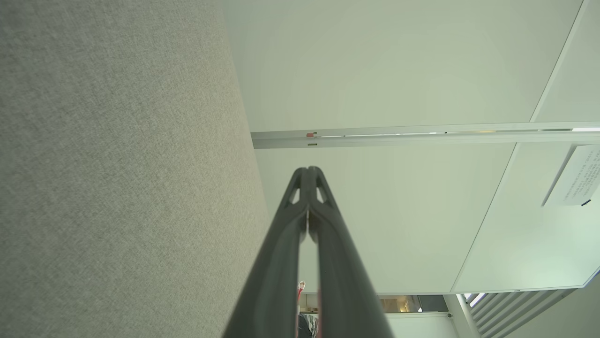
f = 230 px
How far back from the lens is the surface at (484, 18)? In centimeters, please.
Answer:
56.9 centimeters.
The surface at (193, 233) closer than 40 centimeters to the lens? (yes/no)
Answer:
Yes.
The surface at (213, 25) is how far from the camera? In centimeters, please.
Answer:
31.8 centimeters.
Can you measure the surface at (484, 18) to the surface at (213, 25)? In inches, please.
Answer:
26.6 inches.
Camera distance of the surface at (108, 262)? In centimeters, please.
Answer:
15.8 centimeters.
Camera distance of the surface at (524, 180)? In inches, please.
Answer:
32.0 inches.
